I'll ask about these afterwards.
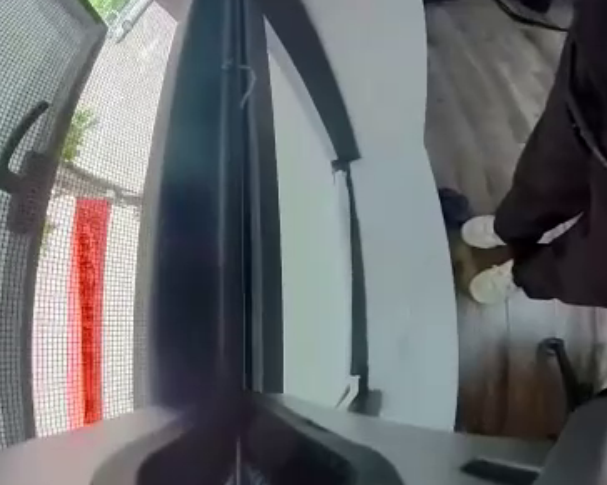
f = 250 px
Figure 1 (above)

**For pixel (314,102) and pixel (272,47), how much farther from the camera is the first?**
19.8 centimetres

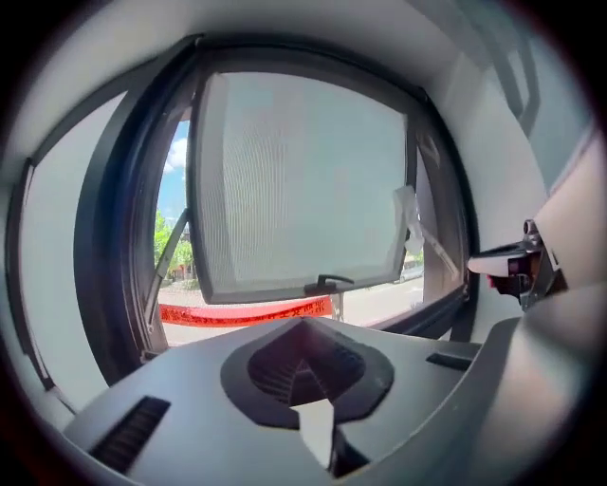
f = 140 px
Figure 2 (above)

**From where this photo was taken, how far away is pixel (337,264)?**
54.0 centimetres

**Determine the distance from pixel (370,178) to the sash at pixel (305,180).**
25.2 centimetres

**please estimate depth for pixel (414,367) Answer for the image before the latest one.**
80.2 centimetres

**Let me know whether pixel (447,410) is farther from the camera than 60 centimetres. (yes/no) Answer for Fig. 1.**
Yes

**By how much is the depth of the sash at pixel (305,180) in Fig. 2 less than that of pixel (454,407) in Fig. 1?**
30.3 centimetres

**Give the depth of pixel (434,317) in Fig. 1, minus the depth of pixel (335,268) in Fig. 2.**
29.0 centimetres

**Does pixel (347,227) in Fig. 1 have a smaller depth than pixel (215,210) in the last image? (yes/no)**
No

